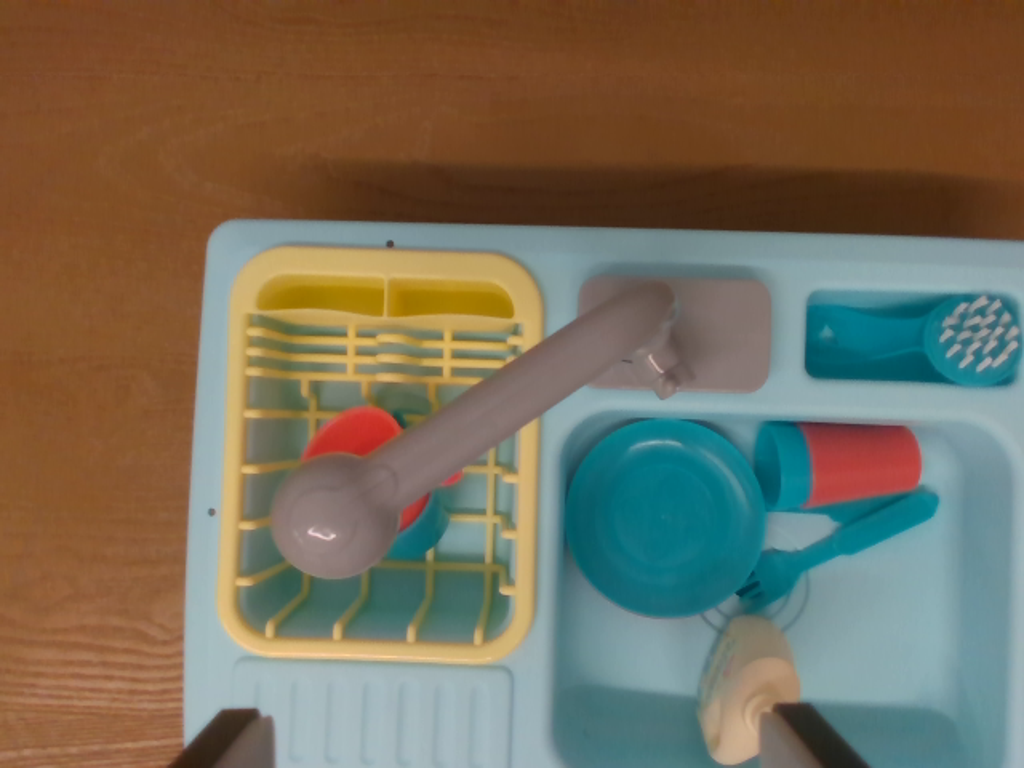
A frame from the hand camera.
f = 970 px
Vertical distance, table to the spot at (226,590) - 0.113 m
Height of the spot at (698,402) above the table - 0.103 m
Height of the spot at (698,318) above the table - 0.123 m
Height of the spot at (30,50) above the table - 0.000 m
